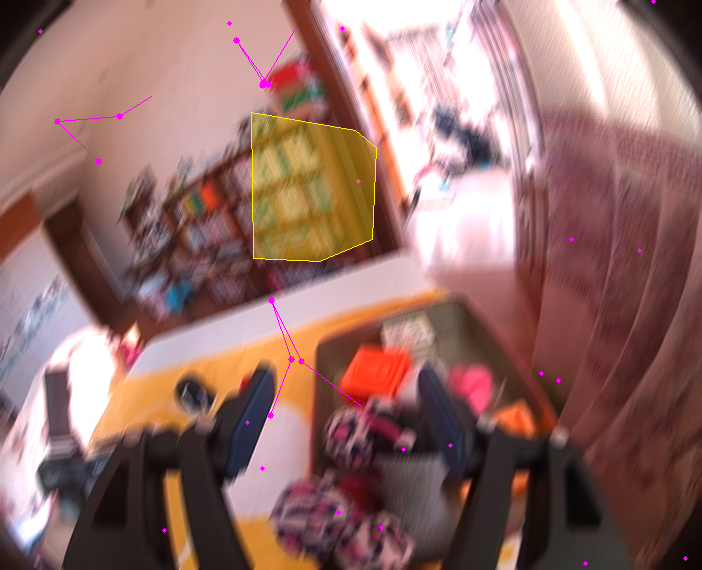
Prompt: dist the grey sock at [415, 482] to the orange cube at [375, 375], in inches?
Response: 4.5in

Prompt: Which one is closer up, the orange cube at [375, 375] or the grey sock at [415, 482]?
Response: The grey sock

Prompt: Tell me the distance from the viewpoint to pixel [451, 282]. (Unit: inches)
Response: 61.9in

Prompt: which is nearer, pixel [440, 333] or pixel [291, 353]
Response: Pixel [440, 333]

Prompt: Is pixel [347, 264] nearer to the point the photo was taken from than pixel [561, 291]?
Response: No

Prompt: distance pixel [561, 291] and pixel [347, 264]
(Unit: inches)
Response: 46.8in

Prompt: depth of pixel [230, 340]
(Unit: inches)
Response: 19.7in

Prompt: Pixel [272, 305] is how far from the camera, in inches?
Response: 22.2in

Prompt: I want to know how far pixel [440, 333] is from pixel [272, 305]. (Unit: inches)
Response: 14.7in

